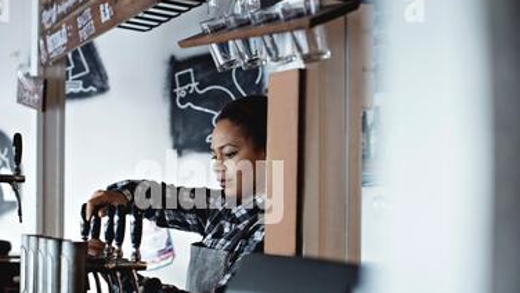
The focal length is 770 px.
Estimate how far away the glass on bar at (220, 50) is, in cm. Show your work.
Opposite edges: (211, 17), (229, 70)
Real span ~ 12.6 cm
Span in the image = sqrt((229 - 211)**2 + (70 - 17)**2) = 56 px
Distance = focal length * real span / span in the image = 770 * 12.6 / 56 = 173.2 cm
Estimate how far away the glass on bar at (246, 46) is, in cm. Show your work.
Opposite edges: (240, 14), (251, 68)
Real span ~ 11.9 cm
Span in the image = sqrt((251 - 240)**2 + (68 - 14)**2) = 55 px
Distance = focal length * real span / span in the image = 770 * 11.9 / 55 = 166.6 cm
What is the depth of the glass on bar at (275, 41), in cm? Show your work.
Opposite edges: (261, 9), (284, 64)
Real span ~ 12.2 cm
Span in the image = sqrt((284 - 261)**2 + (64 - 9)**2) = 60 px
Distance = focal length * real span / span in the image = 770 * 12.2 / 60 = 156.6 cm
